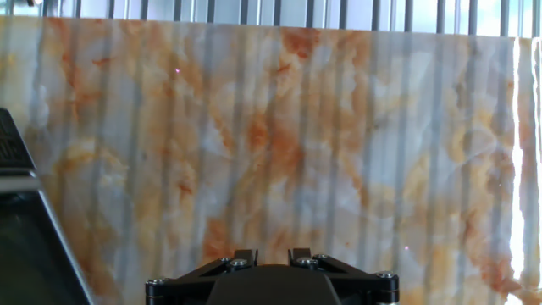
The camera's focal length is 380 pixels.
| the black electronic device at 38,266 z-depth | 15.5 in |
